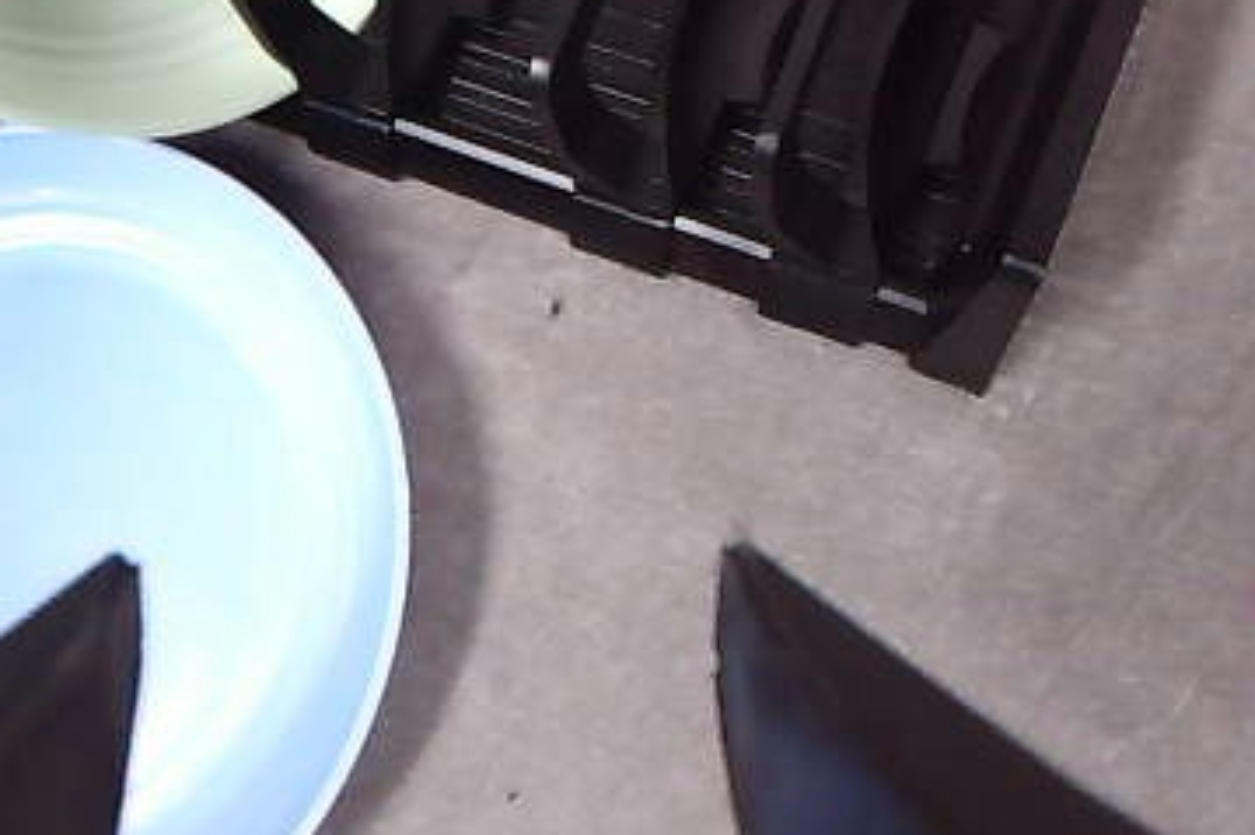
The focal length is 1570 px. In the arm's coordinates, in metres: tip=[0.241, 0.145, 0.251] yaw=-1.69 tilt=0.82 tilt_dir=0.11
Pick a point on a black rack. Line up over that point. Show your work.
Black rack: pixel (746, 19)
Where the gripper would land: (684, 814)
Offset right in the picture ≈ 0.028 m
Offset up in the picture ≈ 0.173 m
Picture right, in the arm's axes = (cos(yaw), sin(yaw)) = (cos(-1.69), sin(-1.69)) = (-0.119, -0.993)
Picture up, in the arm's axes = (-sin(yaw), cos(yaw)) = (0.993, -0.119)
Move = offset right × picture right + offset up × picture up = 0.028 × (-0.119, -0.993) + 0.173 × (0.993, -0.119) = (0.168, -0.048) m
Goal = tip + move = (0.241, 0.145) + (0.168, -0.048) = (0.409, 0.097) m
Length of the move = √(0.168² + (-0.048)²) = 0.175 m
Already lined up (within 0.02 m)? 0.175 ≥ 0.02, so no
